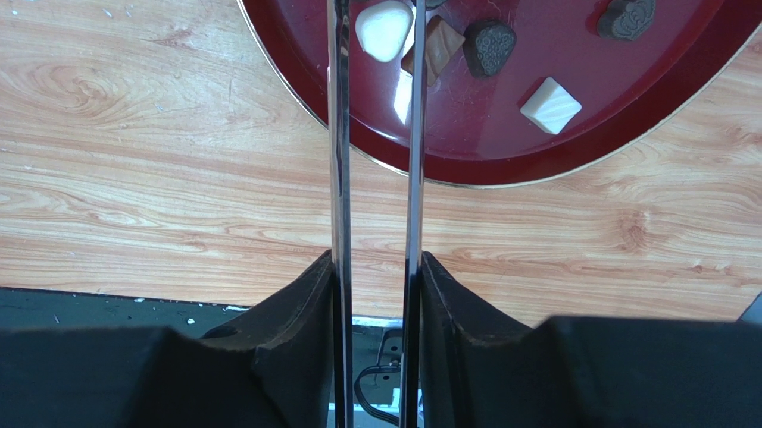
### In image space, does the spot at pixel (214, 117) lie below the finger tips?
No.

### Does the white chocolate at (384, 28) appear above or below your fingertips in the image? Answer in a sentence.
The white chocolate at (384, 28) appears above the fingertips in the image.

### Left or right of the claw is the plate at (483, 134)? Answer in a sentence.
The lateral correction needed for the plate at (483, 134) is to the right.

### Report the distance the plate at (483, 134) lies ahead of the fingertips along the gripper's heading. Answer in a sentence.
Along the tool axis, the plate at (483, 134) sits beyond the tool tip by 12.5 cm.

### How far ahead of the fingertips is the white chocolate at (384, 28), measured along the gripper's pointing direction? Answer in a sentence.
Counting only the direction the gripper points, the white chocolate at (384, 28) is ahead of the jaw tips by 12.8 cm.

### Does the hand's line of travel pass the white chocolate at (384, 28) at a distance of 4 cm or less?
Yes

